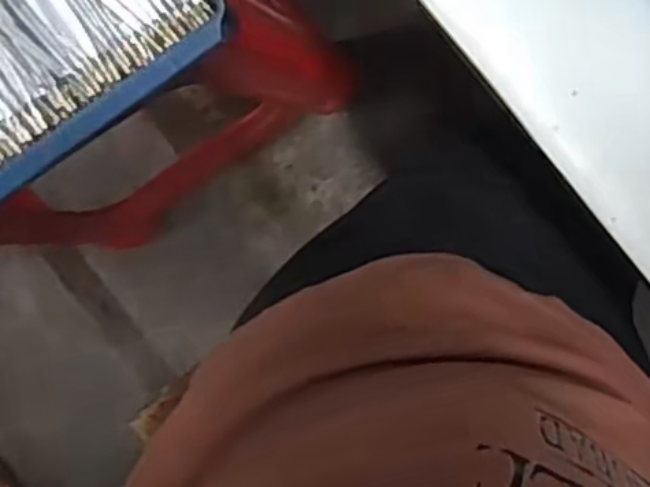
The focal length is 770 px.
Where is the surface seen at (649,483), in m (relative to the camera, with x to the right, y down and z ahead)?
(0.126, 0.094, 0.293)

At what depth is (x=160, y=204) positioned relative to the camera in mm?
919

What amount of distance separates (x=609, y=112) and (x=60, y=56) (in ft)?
1.100

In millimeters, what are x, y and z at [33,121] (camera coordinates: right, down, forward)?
(-166, -77, 524)

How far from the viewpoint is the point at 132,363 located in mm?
1062

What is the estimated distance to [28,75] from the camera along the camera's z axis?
0.518 m

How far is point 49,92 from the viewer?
51.9 cm

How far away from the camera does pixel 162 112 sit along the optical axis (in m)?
0.992

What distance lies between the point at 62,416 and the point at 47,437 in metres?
0.029

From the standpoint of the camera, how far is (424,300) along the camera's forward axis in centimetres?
39.1

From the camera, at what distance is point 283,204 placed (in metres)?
1.022

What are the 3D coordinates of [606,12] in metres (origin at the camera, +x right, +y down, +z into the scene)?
(0.133, -0.109, 0.340)

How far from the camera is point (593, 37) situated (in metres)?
0.343

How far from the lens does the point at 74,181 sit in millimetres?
1054
